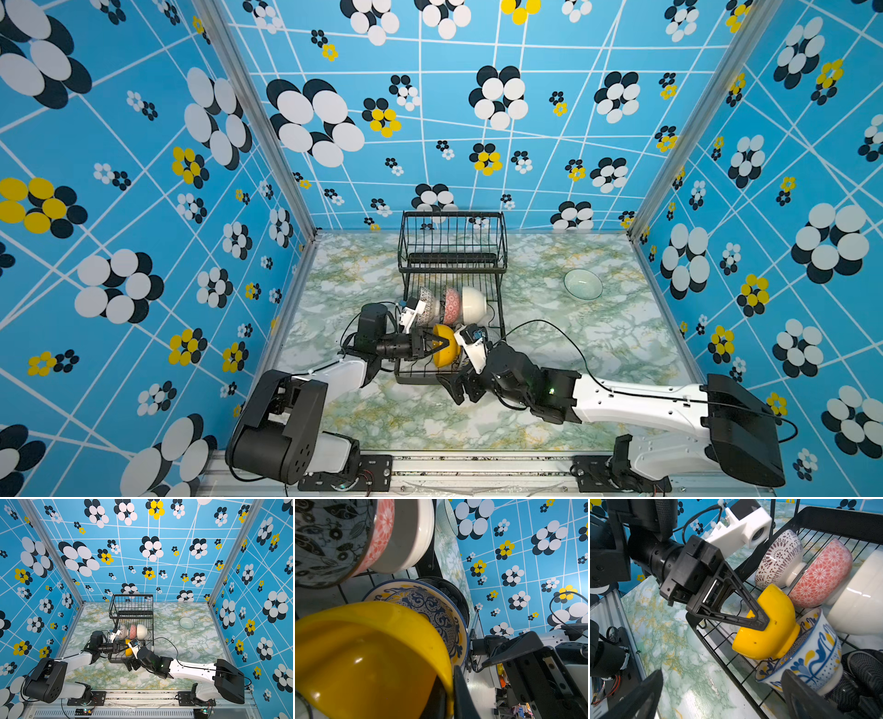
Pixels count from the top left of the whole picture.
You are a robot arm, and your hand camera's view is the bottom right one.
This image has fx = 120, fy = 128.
| jaw alignment to the yellow bowl seen at (773, 632) | right 0.06 m, up 0.00 m |
| axial distance tip to the blue-yellow patterned bowl seen at (811, 657) | 0.02 m |
| the blue-yellow patterned bowl seen at (811, 657) left-right offset relative to the gripper | right 0.09 m |
| the yellow bowl seen at (773, 632) offset from the fingertips along pointing direction | 0.05 m |
